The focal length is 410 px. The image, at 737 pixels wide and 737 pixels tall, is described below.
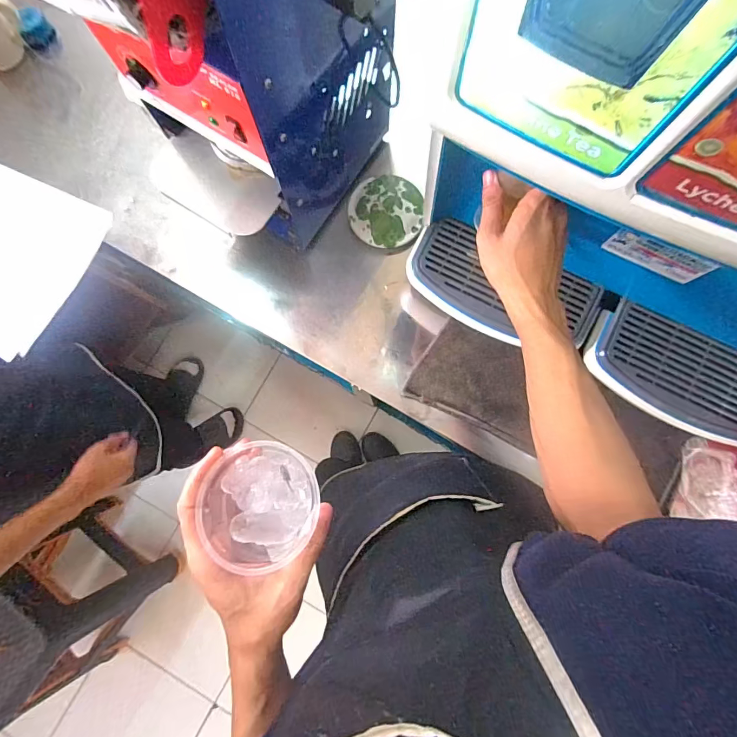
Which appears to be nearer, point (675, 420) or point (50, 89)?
point (675, 420)

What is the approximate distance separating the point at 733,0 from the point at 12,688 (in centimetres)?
145.9

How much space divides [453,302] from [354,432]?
0.963 metres

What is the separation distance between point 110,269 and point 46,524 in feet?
3.260

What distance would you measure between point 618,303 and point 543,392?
0.260m

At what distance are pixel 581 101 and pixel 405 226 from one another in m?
0.442

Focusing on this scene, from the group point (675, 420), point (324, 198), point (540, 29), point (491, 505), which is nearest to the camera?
point (540, 29)

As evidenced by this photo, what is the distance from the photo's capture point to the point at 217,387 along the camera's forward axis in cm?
150.6

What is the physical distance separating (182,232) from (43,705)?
175.3cm

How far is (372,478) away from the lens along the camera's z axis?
0.671 meters

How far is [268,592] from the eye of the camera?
30.2cm

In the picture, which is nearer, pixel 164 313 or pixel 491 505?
pixel 491 505

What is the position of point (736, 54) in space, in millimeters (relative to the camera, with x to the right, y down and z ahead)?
(148, -126, 163)

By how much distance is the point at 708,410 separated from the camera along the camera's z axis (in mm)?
548

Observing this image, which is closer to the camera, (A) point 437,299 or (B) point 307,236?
(A) point 437,299

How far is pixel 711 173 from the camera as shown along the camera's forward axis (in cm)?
21.4

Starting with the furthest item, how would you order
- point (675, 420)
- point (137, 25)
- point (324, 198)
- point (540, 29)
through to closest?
point (324, 198)
point (675, 420)
point (137, 25)
point (540, 29)

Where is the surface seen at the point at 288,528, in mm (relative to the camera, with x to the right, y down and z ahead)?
(-63, 125, 327)

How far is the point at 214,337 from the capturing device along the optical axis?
150.2cm

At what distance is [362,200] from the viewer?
25.56 inches

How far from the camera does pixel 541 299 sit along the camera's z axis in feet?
1.228

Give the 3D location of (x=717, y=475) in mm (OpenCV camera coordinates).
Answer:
(498, 153, 595)

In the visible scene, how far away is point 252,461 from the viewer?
32.1 cm
